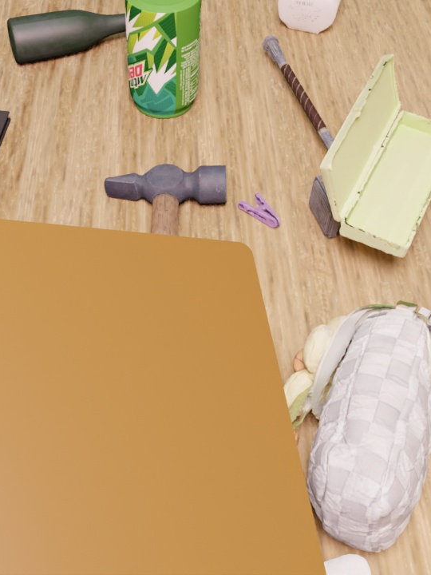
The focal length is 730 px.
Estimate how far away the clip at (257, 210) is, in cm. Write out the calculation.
Opposite edges: (239, 201), (280, 225)
Real span parallel to the image plane ≈ 5.0 cm
Apparent span = √((280 − 239)² + (225 − 201)²) = 48 px
Depth = focal length × real span ÷ apparent span = 730 × 5.0 ÷ 48 = 76.0 cm
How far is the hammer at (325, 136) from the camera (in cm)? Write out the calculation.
Opposite edges: (274, 36), (333, 237)
Real span parallel to the image plane ≈ 23.8 cm
Apparent span = √((333 − 274)² + (237 − 36)²) = 209 px
Depth = focal length × real span ÷ apparent span = 730 × 23.8 ÷ 209 = 83.1 cm
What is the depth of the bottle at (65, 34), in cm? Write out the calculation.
Opposite edges: (9, 42), (125, 24)
Real span parallel to the image plane ≈ 14.8 cm
Apparent span = √((125 − 9)² + (42 − 24)²) = 117 px
Depth = focal length × real span ÷ apparent span = 730 × 14.8 ÷ 117 = 92.3 cm
